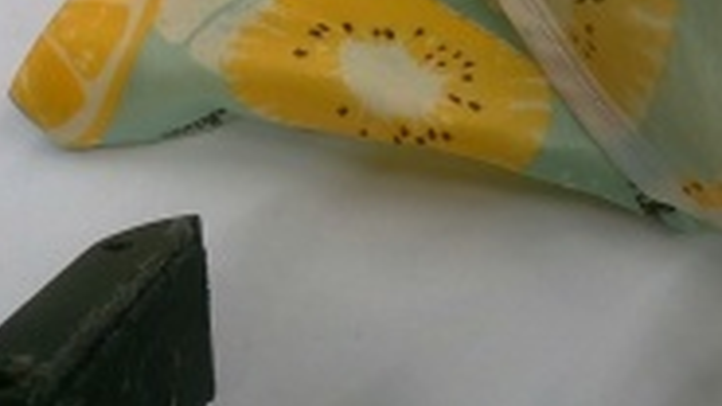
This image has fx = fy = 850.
Find the depth of the spot at pixel (52, 169). No need to be exact. Answer in a sentence.
Answer: The camera is separated from the spot at pixel (52, 169) by 15 cm.
Find the depth of the spot at pixel (419, 283). No need to be exact. Answer in a sentence.
Answer: The camera is separated from the spot at pixel (419, 283) by 14 cm.
Find the depth of the spot at pixel (634, 286). No need to be exact. Answer in a sentence.
Answer: The camera is separated from the spot at pixel (634, 286) by 14 cm.
